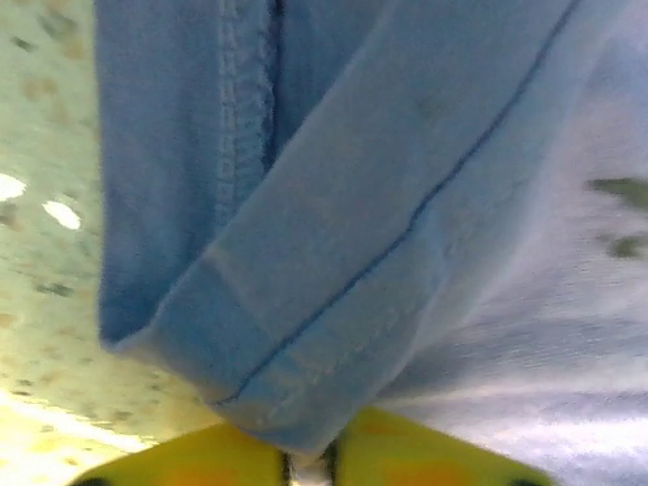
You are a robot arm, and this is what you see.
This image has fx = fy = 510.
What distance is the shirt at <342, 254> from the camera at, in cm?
7.2

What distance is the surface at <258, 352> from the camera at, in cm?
7.4

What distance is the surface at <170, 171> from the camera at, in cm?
6.9

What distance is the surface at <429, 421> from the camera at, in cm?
9.4

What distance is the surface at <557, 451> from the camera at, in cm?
10.1

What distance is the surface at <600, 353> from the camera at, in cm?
9.2

